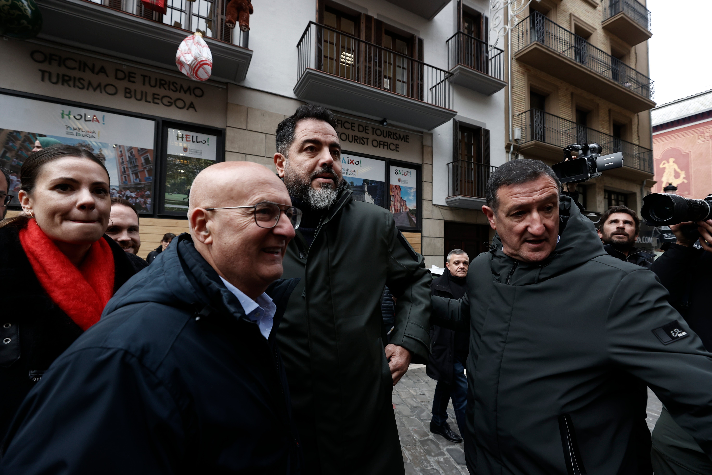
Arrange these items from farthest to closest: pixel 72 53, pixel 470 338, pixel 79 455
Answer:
pixel 72 53
pixel 470 338
pixel 79 455

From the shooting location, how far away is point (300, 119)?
210 centimetres

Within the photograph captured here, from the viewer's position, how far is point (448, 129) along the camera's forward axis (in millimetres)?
9898

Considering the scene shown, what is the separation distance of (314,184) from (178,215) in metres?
5.75

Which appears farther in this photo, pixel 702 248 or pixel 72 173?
pixel 702 248

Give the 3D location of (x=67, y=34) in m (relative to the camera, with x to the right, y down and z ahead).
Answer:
(-4.90, -3.44, 5.77)

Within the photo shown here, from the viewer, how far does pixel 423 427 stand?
3.87m

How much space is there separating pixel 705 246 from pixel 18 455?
332cm

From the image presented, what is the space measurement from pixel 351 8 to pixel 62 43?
6.27 m

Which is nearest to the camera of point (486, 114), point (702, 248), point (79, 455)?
point (79, 455)

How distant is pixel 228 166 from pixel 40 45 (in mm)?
7283

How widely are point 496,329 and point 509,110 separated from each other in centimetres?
1127

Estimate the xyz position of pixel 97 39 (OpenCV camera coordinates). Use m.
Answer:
(-4.51, -3.45, 5.93)

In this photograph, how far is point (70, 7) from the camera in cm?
538

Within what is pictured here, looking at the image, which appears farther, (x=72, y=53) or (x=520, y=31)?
(x=520, y=31)

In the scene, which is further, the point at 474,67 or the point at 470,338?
the point at 474,67

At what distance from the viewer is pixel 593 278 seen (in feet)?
4.58

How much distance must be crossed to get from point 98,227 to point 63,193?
19 centimetres

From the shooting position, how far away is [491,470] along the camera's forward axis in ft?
5.05

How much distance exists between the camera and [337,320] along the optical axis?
65.3 inches

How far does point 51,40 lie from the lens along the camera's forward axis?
5.77m

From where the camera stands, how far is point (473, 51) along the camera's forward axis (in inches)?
408

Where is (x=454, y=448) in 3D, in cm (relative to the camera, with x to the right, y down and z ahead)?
(100, 214, 345)
